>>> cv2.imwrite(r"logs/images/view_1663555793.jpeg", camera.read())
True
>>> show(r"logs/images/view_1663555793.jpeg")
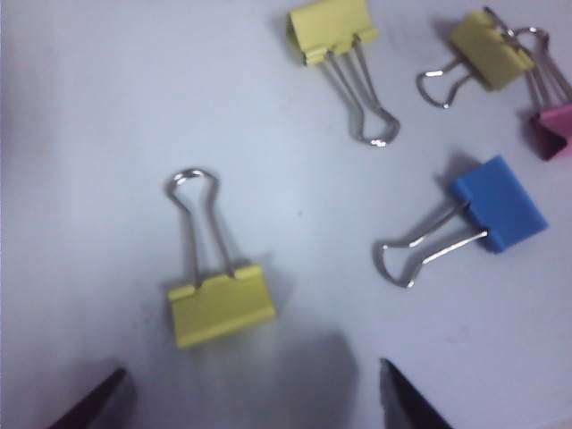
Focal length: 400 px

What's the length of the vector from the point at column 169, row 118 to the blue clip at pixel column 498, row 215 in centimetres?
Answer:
9.8
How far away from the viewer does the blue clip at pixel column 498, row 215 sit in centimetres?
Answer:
11.6
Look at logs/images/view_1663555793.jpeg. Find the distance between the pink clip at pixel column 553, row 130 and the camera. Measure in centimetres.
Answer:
12.4
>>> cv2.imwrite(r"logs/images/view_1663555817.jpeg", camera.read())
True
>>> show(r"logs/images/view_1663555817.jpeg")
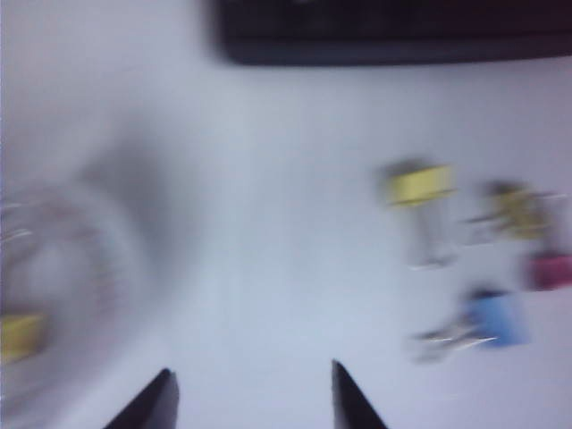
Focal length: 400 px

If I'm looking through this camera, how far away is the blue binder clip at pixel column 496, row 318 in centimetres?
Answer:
20.0
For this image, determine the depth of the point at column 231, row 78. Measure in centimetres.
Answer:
18.4
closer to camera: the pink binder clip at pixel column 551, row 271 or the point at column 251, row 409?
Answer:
point at column 251, row 409
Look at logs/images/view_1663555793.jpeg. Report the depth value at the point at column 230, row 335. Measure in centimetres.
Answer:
10.6
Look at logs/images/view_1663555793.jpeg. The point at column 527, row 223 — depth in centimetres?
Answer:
11.5
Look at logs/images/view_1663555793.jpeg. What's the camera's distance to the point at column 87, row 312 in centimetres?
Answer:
10.4
